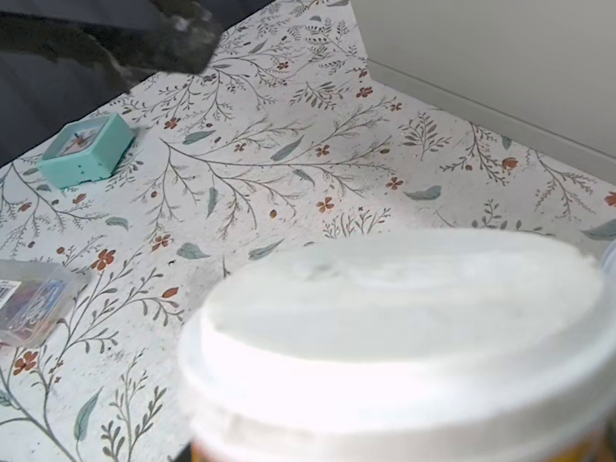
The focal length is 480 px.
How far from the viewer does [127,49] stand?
0.141 m

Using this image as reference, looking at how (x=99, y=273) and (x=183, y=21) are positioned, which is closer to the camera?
(x=183, y=21)

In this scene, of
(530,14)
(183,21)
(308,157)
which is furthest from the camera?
(308,157)

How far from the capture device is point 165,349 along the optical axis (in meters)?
0.351

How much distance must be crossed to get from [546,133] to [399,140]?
12.3 cm

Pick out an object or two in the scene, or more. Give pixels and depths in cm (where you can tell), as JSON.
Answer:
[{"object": "small teal box", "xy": [86, 150], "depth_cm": 49.4}, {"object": "clear barcode packet", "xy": [18, 304]}, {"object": "white lid", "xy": [405, 404]}]

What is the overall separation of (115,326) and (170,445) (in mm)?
104

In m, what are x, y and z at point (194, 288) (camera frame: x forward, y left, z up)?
(0.374, 0.073, -0.034)

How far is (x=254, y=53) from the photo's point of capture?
0.582 meters

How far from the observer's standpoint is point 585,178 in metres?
0.295

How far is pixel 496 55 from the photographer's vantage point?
300mm

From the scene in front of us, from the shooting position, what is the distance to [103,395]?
34.6cm

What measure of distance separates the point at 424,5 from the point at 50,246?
0.357 m

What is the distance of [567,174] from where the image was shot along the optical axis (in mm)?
303

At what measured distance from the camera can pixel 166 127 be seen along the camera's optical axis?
53.5 centimetres

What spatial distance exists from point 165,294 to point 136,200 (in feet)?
0.397

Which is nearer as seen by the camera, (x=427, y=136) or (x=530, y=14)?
(x=530, y=14)

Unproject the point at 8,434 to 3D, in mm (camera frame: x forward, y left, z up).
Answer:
(357, 167, -107)
